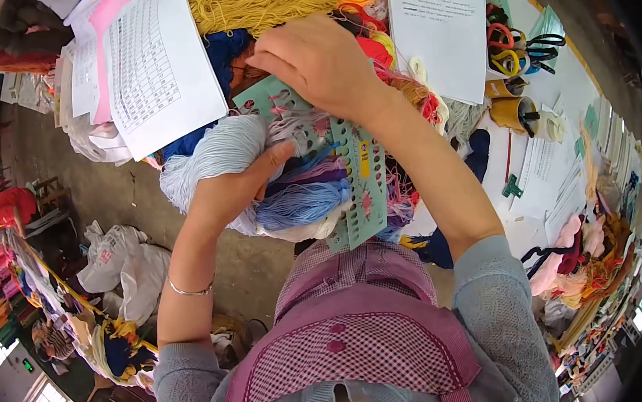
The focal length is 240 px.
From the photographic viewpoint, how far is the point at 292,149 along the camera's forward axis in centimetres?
24.5

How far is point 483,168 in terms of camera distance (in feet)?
1.71

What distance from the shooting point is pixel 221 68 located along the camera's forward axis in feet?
0.85

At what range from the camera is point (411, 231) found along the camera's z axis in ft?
2.03

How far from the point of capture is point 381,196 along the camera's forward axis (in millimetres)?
357

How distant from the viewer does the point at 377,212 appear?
362 mm

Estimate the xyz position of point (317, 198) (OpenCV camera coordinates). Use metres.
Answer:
(-0.004, -0.003, 0.287)

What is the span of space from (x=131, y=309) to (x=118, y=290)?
0.47 meters

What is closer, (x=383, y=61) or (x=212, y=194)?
(x=212, y=194)

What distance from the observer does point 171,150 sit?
286 millimetres

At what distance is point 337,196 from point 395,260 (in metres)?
0.30

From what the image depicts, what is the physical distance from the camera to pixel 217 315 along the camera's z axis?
5.239 ft

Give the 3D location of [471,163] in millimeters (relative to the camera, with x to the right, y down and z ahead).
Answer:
(390, -95, 535)

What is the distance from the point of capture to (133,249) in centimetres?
117.3

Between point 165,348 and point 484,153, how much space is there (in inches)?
29.84

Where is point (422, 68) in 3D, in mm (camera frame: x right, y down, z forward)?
(206, -257, 398)

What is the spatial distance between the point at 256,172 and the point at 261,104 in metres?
0.10

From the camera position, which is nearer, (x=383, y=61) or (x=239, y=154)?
(x=239, y=154)

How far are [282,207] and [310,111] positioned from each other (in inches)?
4.65

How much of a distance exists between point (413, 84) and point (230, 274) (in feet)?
4.75
